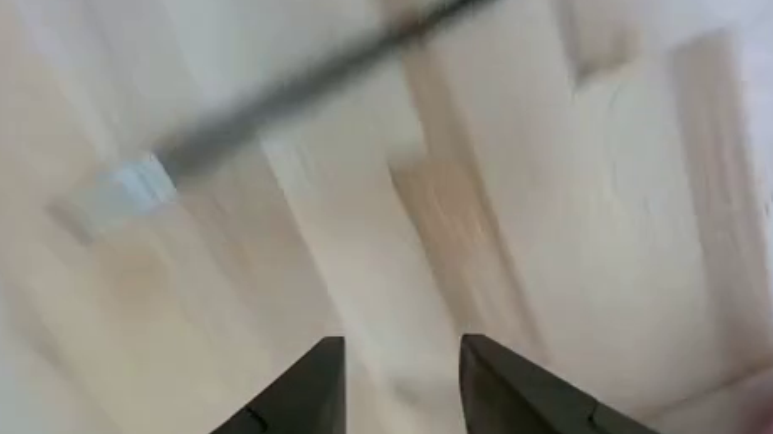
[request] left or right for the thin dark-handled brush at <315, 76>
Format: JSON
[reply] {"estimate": "left"}
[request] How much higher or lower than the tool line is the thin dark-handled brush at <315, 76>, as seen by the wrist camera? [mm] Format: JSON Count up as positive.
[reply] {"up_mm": 53}
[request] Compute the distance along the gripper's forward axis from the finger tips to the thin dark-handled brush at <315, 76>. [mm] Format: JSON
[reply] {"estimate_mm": 62}
